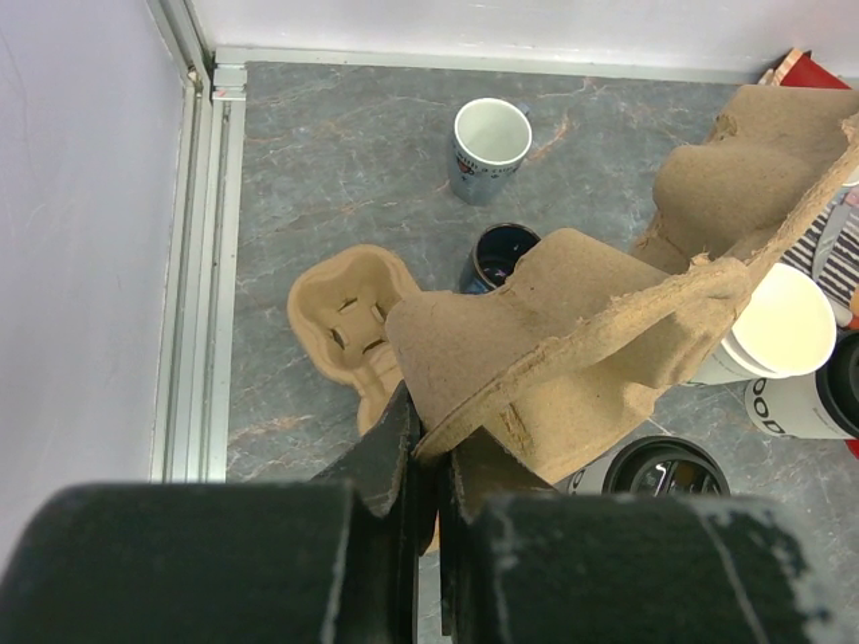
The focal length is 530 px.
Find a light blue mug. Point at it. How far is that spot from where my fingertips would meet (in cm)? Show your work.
Where the fingertips would meet: pixel (431, 389), depth ≈ 14.9 cm
Light blue mug: pixel (490, 140), depth ≈ 48.0 cm
Forward = object depth - fingertip depth = 48.0 - 14.9 = 33.1 cm
Right of the fingertips ≈ 5.0 cm
Down from the fingertips ≈ -18.6 cm
Total distance = √(forward² + right² + down²) = √(33.1² + 5.0² + (-18.6)²) = 38.3 cm
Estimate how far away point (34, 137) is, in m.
0.313
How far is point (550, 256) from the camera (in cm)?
11.8
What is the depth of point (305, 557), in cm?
3.2
